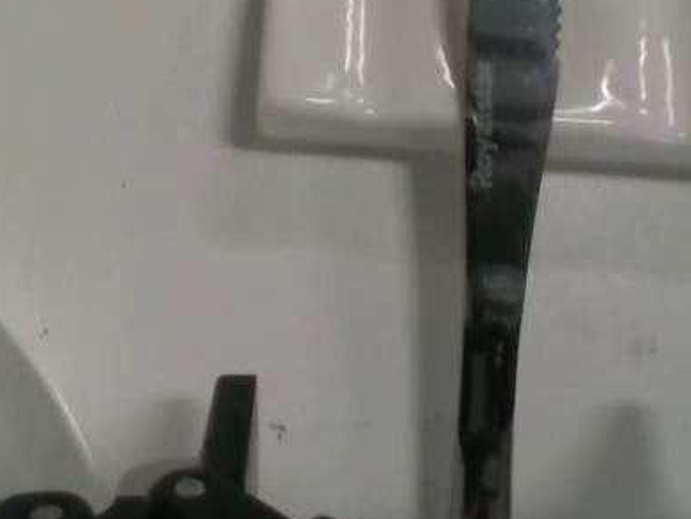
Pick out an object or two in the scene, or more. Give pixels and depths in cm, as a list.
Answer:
- knife [507,160]: 20.5 cm

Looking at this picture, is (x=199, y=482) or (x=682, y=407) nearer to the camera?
(x=199, y=482)

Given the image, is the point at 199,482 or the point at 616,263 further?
the point at 616,263

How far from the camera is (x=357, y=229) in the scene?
21.9 cm

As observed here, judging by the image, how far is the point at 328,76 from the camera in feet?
0.67

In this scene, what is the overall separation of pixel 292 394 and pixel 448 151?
0.187 ft

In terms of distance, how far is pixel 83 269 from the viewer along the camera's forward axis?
0.695ft

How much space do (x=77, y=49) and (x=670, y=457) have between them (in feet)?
0.47

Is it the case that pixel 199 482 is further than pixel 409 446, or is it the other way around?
pixel 409 446

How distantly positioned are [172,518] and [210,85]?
115 millimetres

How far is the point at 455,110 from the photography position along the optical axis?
205 millimetres

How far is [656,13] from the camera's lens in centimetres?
21.3

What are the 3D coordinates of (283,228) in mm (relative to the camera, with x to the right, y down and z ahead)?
(-12, -6, 217)

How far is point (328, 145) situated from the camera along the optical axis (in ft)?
0.72

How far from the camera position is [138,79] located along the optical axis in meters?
0.22

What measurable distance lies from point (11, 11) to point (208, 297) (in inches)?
2.76

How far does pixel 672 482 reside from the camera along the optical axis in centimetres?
22.1

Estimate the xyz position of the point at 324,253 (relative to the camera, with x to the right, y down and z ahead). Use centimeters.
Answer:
(-0.4, -0.1, 21.8)
